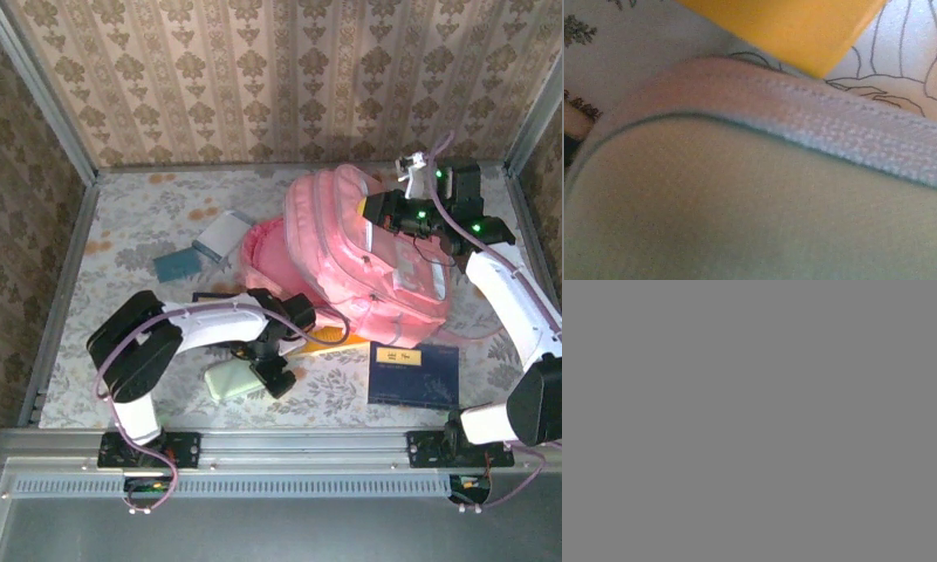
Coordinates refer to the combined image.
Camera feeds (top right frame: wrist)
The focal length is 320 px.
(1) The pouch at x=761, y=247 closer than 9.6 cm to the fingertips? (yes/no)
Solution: yes
